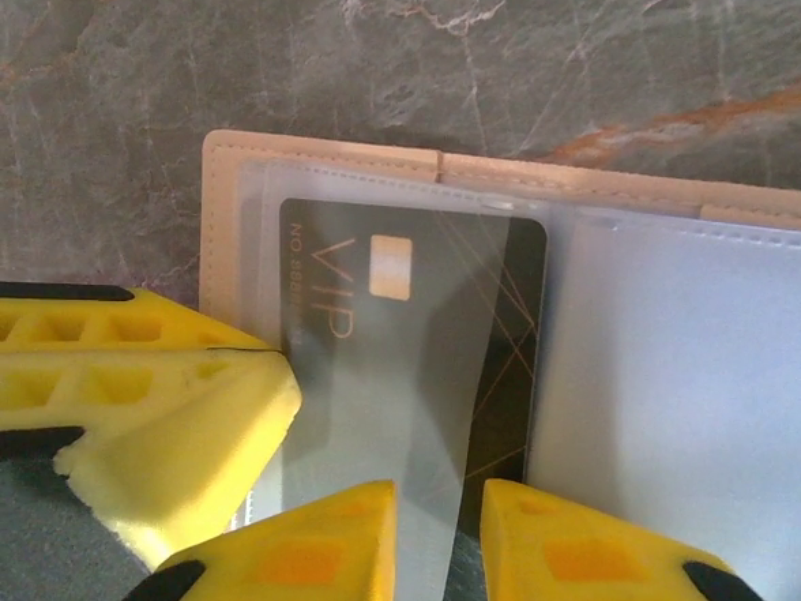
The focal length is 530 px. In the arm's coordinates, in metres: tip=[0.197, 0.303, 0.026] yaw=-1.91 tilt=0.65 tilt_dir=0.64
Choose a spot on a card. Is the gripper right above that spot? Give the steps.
Card: pixel (409, 337)
Going straight down, the gripper lands at: (458, 493)
Error right in the picture ~ -0.009 m
Error up in the picture ~ 0.029 m
Picture right, in the arm's axes = (cos(yaw), sin(yaw)) = (cos(-1.91), sin(-1.91)) = (-0.333, -0.943)
Picture up, in the arm's axes = (-sin(yaw), cos(yaw)) = (0.943, -0.333)
Move = error right * picture right + error up * picture up = -0.009 * (-0.333, -0.943) + 0.029 * (0.943, -0.333) = (0.030, -0.001) m
Goal = tip + move = (0.197, 0.303) + (0.030, -0.001) = (0.227, 0.302) m
Length of the move = sqrt(0.030**2 + (-0.001)**2) = 0.030 m
Lined up (within 0.02 m)? 0.030 >= 0.02, so no
